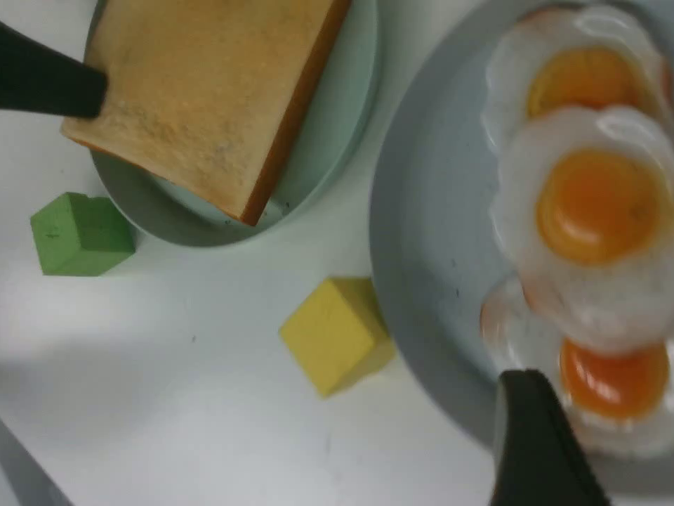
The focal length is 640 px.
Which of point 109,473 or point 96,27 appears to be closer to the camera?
point 96,27

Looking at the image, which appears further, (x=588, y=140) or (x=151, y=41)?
(x=151, y=41)

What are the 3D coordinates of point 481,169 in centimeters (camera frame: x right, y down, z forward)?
(6.2, -3.6, 27.3)

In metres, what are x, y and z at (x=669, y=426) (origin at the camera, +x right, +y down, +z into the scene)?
(0.120, 0.063, 0.225)

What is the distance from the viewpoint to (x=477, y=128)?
0.899 feet

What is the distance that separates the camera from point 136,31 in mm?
335

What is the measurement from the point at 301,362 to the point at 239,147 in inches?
4.26

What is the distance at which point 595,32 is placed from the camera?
0.816 feet

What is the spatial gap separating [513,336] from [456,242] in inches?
1.92

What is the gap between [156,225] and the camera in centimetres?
35.1

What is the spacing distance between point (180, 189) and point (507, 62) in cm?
19.4

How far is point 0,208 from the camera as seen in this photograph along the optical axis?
46.0 cm

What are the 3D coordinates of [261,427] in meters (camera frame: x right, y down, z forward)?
(-0.039, 0.090, 0.329)

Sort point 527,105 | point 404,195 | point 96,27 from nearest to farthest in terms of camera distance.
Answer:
point 527,105
point 404,195
point 96,27

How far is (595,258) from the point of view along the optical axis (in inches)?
8.98

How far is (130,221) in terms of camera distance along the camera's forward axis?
351mm

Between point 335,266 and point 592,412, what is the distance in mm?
135

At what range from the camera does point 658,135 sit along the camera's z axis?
0.745ft

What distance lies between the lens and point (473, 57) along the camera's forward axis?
0.273m

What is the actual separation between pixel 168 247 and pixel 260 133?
105mm

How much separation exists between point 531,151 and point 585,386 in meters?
0.093

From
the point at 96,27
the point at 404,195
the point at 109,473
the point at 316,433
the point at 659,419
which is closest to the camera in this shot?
the point at 659,419

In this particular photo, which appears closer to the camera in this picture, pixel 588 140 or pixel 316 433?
pixel 588 140
